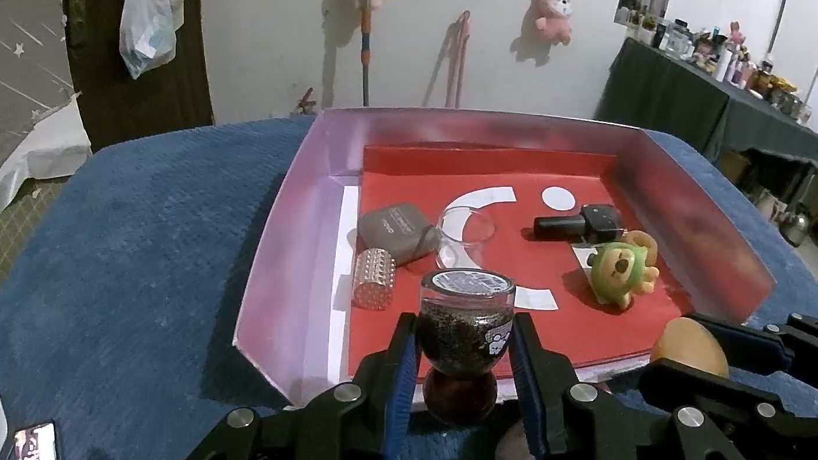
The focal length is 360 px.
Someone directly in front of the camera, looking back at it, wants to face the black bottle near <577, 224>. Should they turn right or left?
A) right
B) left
B
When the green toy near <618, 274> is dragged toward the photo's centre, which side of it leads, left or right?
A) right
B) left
B
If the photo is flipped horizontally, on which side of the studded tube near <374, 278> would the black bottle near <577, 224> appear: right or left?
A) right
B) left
B
